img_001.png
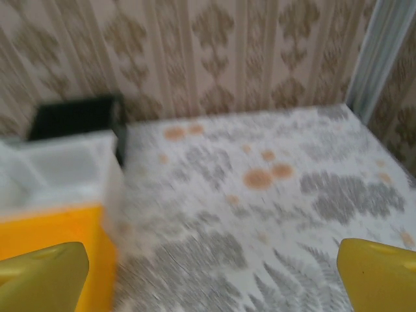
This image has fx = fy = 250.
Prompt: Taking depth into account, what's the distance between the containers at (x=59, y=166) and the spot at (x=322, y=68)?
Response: ~47.7cm.

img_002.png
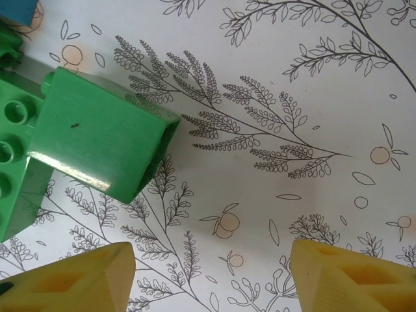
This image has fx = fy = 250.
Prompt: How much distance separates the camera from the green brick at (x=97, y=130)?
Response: ~8.6cm.

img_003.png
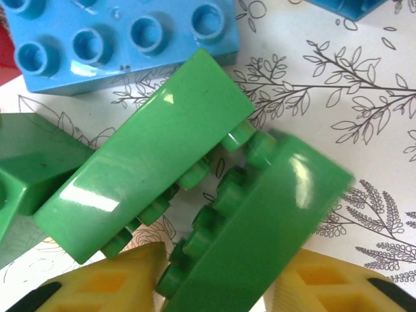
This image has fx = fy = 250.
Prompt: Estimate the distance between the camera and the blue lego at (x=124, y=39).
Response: ~6.9cm.

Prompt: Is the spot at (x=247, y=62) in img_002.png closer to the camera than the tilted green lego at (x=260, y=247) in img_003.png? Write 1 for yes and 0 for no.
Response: 0

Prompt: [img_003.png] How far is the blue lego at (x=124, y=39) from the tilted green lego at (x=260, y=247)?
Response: ~6.6cm.

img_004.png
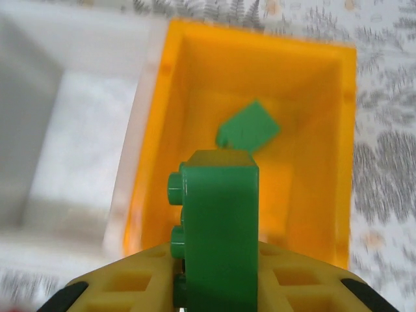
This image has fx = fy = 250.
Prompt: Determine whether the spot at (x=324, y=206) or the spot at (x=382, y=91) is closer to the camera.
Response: The spot at (x=324, y=206).

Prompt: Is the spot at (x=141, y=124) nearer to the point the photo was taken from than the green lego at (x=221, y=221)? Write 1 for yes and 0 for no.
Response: 0

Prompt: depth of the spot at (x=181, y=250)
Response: ~7.1cm.

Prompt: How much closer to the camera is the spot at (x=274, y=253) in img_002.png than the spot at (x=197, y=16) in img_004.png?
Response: 12.9cm.

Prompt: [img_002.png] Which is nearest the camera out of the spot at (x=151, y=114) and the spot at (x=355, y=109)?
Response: The spot at (x=151, y=114).

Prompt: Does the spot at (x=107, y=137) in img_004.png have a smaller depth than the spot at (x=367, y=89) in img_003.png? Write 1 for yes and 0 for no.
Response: 0

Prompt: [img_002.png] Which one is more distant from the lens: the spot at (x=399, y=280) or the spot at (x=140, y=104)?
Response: The spot at (x=140, y=104).

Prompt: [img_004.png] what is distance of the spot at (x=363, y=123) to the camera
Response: ~23.0cm.

